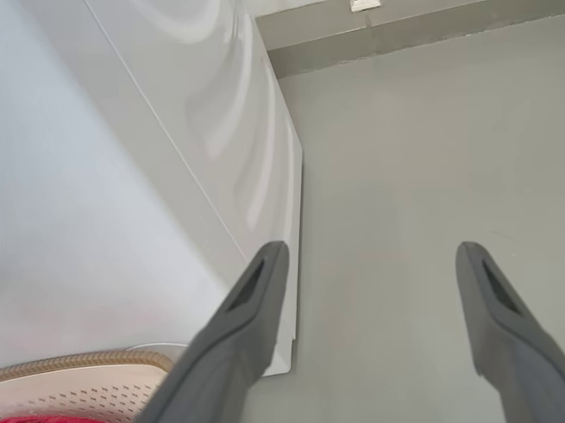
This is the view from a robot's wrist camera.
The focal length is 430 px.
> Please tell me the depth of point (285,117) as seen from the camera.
approx. 0.756 m
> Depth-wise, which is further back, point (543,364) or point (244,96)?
point (244,96)
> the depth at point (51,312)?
approx. 0.409 m
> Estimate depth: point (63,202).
approx. 0.316 m
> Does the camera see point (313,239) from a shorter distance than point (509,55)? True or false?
true
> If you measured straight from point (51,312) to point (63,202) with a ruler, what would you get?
approx. 0.144 m
